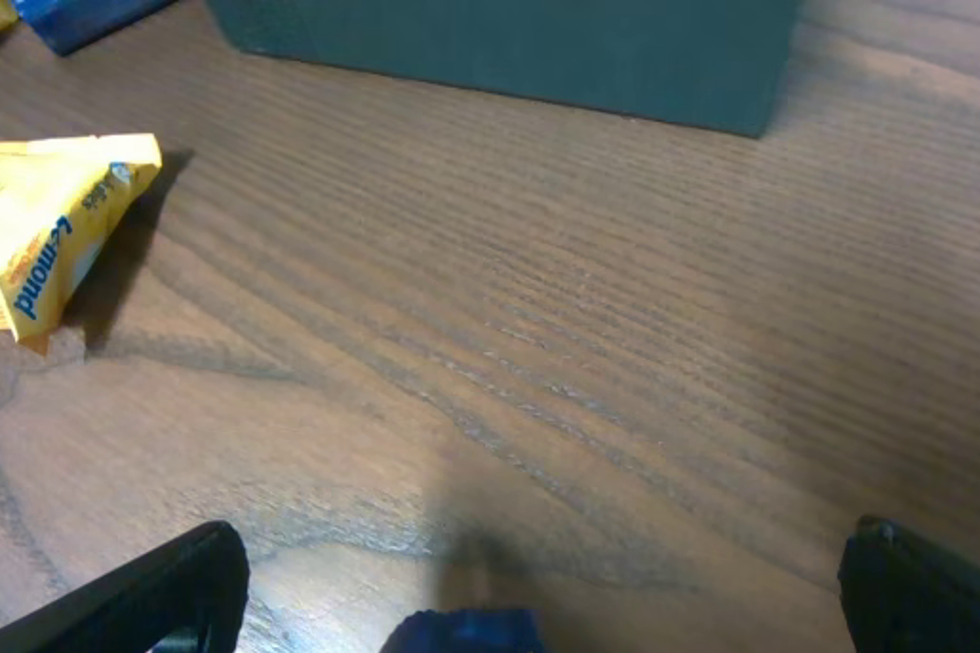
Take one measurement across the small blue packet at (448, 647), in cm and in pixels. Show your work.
Actual size ≈ 3.1 cm
Edge pixels: (383, 647), (543, 647)
Apparent size = 543 - 383 = 160 px
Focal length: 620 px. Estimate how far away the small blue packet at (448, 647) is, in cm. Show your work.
Distance = focal length × actual size / apparent size = 620 × 3.1 / 160 = 12.0 cm
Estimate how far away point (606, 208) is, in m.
0.19
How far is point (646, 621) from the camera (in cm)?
13.7
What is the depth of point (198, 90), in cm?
22.8
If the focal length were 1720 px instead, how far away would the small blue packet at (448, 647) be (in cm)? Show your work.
Distance = focal length × actual size / apparent size = 1720 × 3.1 / 160 = 33.3 cm
